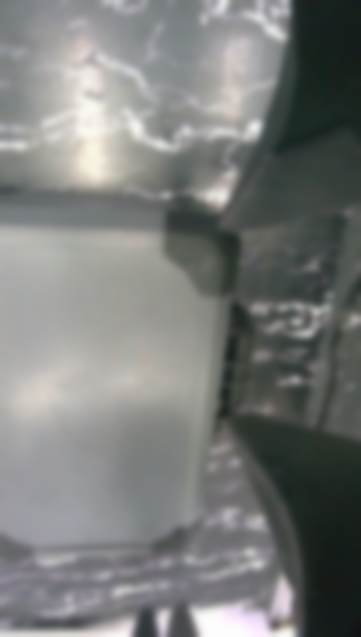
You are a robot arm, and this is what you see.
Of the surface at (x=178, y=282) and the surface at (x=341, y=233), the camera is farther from the surface at (x=341, y=233).
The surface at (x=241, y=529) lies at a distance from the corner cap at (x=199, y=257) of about 48.8 centimetres.
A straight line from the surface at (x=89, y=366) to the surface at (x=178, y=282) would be 8.9 centimetres long.
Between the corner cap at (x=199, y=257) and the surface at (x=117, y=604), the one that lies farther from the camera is the surface at (x=117, y=604).
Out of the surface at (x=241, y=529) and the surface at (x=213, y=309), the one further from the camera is the surface at (x=241, y=529).
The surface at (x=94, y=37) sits 22.9 centimetres from the camera.
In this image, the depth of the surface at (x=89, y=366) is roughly 23.1 centimetres.
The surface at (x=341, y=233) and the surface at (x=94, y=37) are 26.2 centimetres apart.
